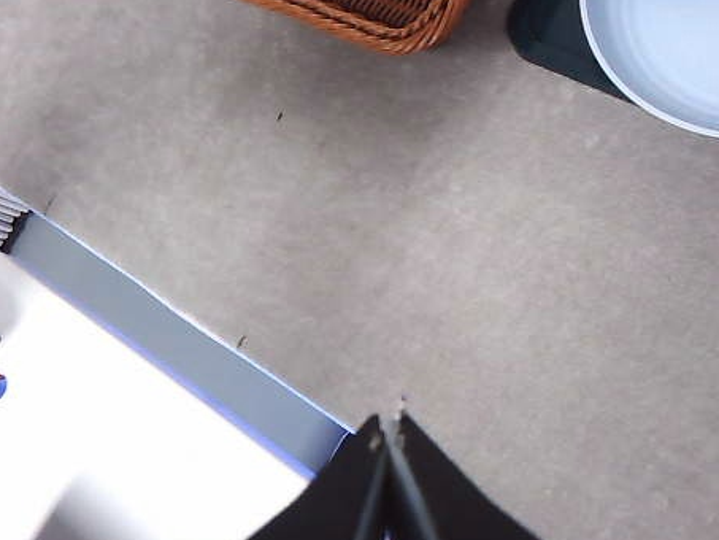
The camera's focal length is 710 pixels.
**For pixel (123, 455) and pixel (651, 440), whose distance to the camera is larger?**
It's pixel (123, 455).

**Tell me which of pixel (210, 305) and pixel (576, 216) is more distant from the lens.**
The more distant is pixel (210, 305).

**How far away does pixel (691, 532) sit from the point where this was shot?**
0.335 m, roughly.

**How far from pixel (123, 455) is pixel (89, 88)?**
It comes to 0.297 m.

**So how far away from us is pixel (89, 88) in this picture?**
Somewhere near 0.595 m.

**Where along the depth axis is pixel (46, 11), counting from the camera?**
The depth is 0.642 m.

